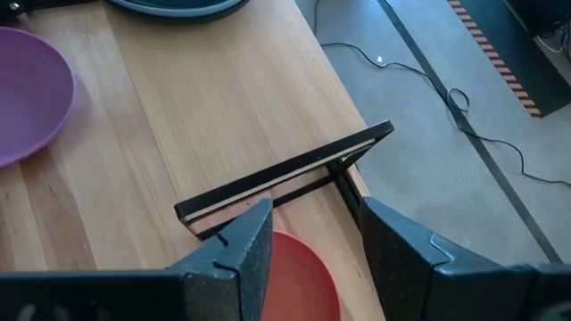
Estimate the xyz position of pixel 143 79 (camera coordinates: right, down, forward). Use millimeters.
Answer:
(-136, -75, 265)

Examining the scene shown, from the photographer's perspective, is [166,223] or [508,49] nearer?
[166,223]

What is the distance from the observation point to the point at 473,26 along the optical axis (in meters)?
2.00

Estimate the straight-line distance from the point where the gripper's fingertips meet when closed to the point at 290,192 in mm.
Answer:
305

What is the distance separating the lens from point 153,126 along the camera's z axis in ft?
0.83

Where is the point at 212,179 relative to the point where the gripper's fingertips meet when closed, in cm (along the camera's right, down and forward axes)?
(-7.7, -0.3, 13.9)

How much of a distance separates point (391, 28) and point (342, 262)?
5.958 ft

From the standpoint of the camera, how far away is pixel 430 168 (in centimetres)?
153.3

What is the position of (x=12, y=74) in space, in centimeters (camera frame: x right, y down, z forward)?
(-36.6, -11.4, 37.7)

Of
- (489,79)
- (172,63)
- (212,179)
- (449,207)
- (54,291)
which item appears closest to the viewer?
(54,291)

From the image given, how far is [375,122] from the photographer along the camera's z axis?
155.8 centimetres

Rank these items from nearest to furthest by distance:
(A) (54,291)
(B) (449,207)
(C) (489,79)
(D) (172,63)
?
(A) (54,291) < (D) (172,63) < (B) (449,207) < (C) (489,79)

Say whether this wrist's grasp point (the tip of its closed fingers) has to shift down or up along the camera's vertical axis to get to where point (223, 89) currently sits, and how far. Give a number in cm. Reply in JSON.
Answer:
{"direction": "up", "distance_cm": 8.7}

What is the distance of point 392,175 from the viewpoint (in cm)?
147.2

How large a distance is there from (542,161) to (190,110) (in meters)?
2.17

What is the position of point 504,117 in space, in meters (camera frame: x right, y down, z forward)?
(1.321, -0.270, 1.774)

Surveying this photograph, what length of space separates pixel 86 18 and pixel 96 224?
0.31 m

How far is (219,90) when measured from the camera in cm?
27.8

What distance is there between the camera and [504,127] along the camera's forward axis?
174.9 cm

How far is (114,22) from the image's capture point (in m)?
0.28

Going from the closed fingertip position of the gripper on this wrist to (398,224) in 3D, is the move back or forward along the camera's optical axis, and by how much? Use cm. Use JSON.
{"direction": "back", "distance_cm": 2.7}

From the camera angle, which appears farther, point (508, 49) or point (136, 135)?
point (508, 49)

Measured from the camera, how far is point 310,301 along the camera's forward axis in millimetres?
360

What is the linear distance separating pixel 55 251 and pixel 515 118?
7.381 ft

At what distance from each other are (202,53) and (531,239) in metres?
1.91

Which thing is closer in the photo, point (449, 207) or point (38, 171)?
point (38, 171)

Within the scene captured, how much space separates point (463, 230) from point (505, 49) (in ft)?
4.56
